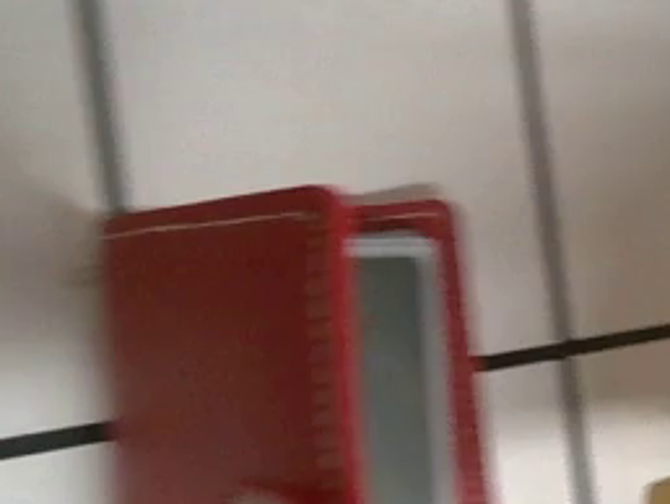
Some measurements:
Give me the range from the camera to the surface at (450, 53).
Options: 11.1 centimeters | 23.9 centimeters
23.9 centimeters
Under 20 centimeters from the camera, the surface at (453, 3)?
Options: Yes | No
No
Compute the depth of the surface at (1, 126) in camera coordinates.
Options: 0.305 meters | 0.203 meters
0.203 meters
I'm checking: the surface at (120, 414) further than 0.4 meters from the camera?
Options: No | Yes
No
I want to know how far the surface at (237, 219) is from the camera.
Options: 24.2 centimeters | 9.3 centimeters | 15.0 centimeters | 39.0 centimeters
15.0 centimeters
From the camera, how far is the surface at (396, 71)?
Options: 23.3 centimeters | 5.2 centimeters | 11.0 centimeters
23.3 centimeters
